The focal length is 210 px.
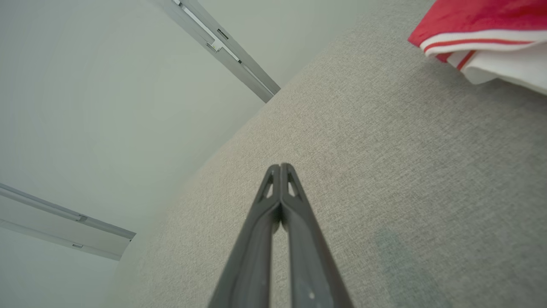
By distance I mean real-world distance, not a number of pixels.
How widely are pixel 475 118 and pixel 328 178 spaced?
0.114 m

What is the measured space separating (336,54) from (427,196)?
10.14 inches

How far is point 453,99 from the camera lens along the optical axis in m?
0.157

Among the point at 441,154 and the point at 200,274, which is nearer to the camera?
the point at 441,154

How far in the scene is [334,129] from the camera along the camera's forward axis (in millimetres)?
225

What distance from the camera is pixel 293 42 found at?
0.639 m

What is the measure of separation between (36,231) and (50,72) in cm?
68.6

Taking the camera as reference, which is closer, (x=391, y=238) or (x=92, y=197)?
(x=391, y=238)

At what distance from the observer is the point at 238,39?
0.616 m

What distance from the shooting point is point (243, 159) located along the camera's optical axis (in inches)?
13.14

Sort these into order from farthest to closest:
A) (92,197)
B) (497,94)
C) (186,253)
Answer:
(92,197) > (186,253) > (497,94)

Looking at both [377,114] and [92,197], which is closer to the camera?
[377,114]

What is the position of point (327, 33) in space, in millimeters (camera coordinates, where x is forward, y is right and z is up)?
(634, 167, 359)

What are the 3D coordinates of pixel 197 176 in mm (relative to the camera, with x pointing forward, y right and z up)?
(468, -166, -54)

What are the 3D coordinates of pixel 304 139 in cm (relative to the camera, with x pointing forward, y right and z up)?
(25.3, 3.8, 1.5)

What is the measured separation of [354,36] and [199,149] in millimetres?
665

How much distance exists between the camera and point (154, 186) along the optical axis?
2.929 feet

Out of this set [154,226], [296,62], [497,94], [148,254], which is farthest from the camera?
[296,62]

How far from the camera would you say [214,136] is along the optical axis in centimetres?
79.1

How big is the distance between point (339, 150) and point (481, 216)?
0.366ft

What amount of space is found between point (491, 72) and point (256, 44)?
60.9 cm

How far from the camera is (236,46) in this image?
625mm

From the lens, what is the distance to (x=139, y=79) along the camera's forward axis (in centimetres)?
63.3
